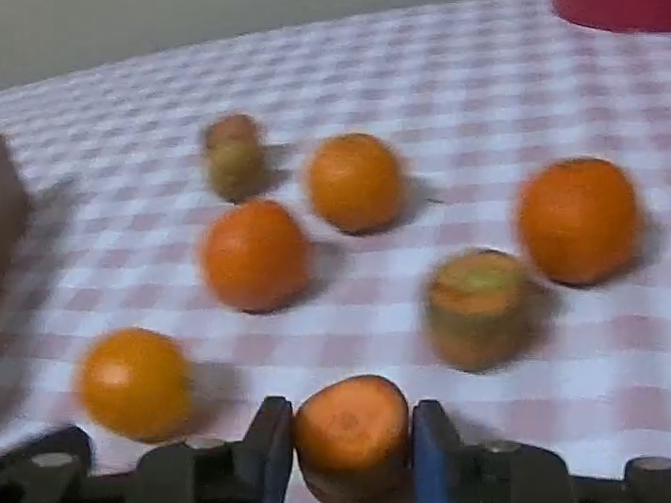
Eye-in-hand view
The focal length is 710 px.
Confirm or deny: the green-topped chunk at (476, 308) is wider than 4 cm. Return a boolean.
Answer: false
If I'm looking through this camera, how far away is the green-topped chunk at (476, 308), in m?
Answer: About 0.182 m.
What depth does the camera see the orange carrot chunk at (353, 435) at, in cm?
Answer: I'd estimate 13.0 cm.
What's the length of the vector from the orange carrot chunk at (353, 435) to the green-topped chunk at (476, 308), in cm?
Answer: Around 6.4 cm, point to point.
